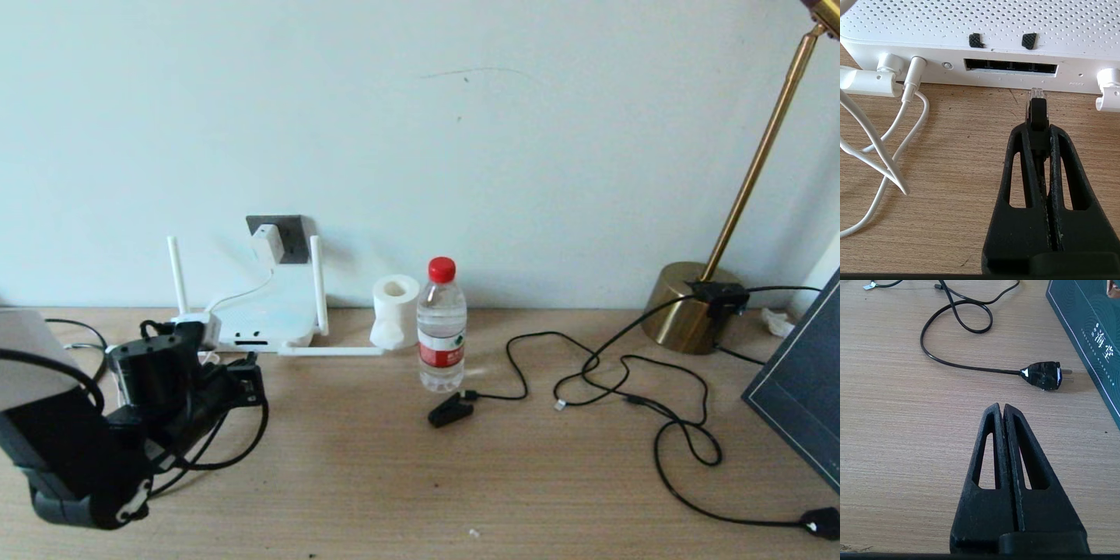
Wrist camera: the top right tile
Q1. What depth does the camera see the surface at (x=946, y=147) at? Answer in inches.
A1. 6.1 inches

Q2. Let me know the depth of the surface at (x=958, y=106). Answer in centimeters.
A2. 16.6 centimeters

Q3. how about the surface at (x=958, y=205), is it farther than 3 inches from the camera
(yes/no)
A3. Yes

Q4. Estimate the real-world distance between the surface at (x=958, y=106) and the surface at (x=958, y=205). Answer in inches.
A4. 2.5 inches

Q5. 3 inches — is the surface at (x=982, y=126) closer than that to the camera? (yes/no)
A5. No

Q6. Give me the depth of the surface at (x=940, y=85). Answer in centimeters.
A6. 17.4 centimeters

